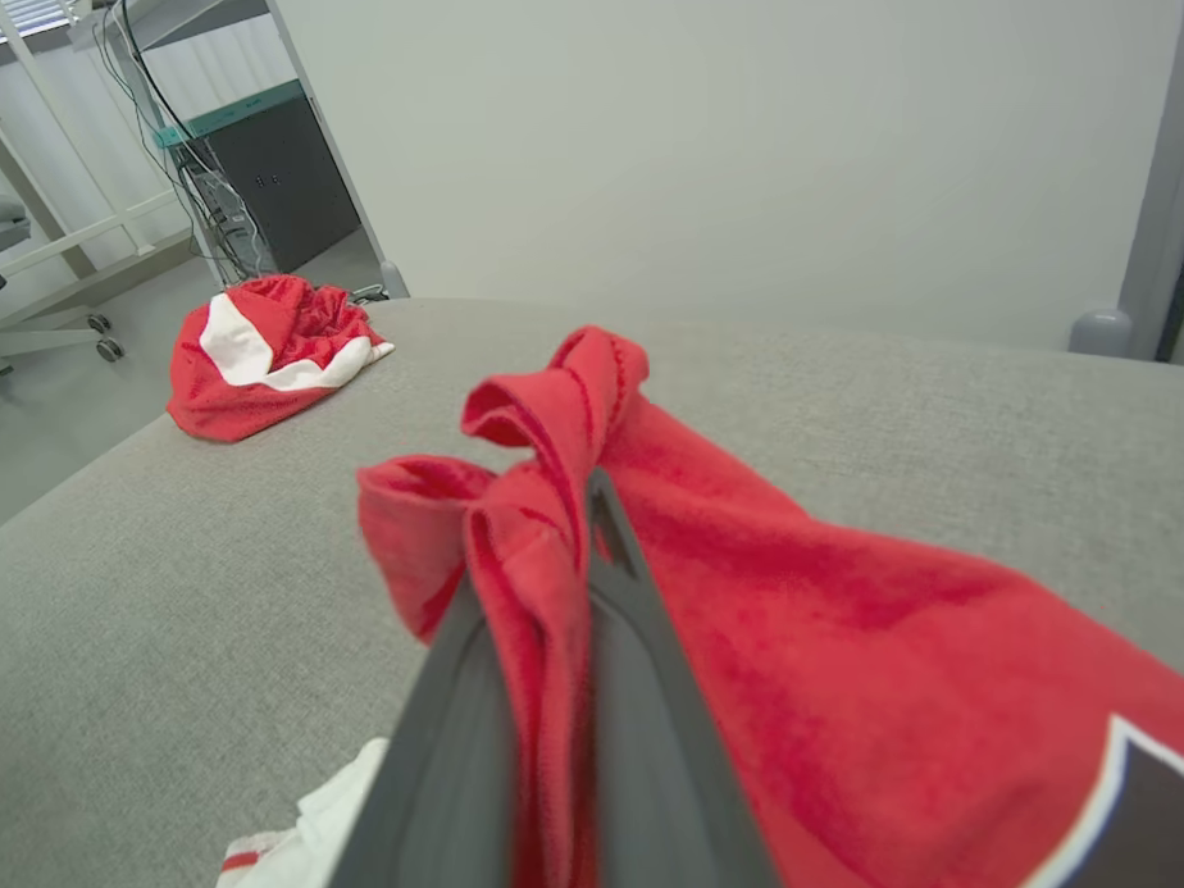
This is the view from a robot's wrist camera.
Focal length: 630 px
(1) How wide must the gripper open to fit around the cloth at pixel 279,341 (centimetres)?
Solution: Around 16.5cm.
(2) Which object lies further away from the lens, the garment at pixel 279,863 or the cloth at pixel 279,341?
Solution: The cloth.
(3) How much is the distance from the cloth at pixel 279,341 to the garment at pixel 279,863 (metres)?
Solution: Around 0.365m.
